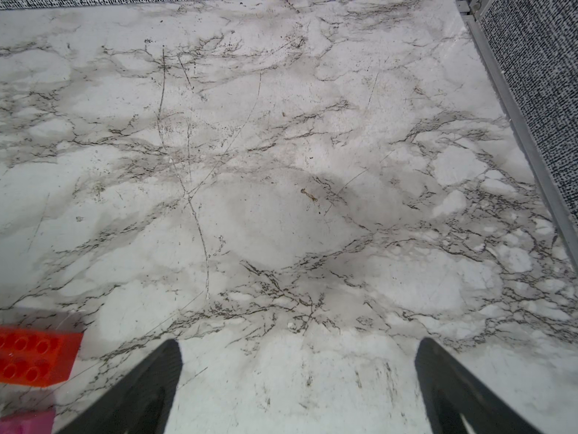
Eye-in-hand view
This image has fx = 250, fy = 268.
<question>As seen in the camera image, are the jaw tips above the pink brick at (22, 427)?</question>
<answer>Yes.</answer>
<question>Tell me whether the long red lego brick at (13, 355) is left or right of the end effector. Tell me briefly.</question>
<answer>Left!</answer>
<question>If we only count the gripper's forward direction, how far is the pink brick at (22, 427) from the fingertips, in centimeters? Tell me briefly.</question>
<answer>2.4 centimetres or so.</answer>
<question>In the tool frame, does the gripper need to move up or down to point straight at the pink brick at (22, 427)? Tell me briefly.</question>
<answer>Move down.</answer>
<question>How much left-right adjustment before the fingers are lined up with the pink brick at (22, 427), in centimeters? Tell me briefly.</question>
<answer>From here, 18.6 centimetres to the left.</answer>
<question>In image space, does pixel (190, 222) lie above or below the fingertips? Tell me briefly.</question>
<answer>Pixel (190, 222) appears above the fingertips in the 2D image.</answer>
